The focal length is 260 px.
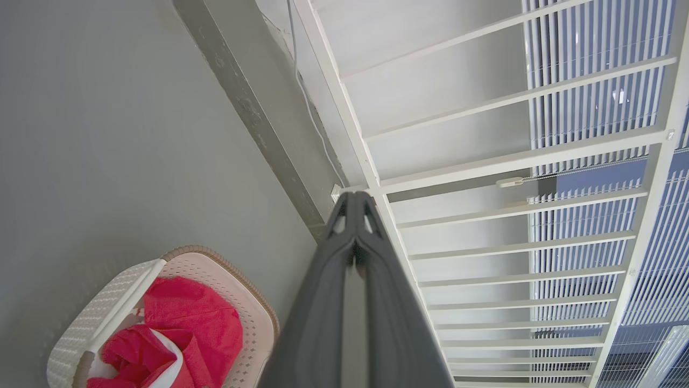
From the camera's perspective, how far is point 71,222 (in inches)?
13.58

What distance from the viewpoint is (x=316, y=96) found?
0.98 metres

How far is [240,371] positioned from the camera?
0.43 metres

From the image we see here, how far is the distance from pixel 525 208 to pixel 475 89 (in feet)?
1.42

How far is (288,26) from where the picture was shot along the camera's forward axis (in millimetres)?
804

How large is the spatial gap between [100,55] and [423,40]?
0.82 m

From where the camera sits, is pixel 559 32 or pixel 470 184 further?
pixel 470 184

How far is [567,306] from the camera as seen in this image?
1.09 m

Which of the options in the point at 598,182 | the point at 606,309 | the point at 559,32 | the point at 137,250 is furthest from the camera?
the point at 606,309

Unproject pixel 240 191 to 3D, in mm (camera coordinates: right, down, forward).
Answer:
(-253, 13, 646)

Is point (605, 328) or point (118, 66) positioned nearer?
point (118, 66)

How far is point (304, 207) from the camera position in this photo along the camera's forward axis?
0.84m

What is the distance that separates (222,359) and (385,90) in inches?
35.14

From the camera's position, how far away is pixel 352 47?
88.6 cm

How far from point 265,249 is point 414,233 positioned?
71.5 centimetres

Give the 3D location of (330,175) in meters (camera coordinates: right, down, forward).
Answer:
(-0.050, -0.039, 0.984)

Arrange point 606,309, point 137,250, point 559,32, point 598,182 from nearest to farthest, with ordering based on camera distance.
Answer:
point 137,250
point 559,32
point 598,182
point 606,309

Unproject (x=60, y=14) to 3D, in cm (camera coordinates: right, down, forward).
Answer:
(-43.0, -25.9, 36.5)

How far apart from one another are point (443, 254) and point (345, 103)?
701 millimetres

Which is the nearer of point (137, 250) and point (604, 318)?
point (137, 250)

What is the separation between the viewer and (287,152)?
0.74m

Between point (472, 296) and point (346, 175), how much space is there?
0.81 metres

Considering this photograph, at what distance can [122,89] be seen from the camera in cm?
43.9
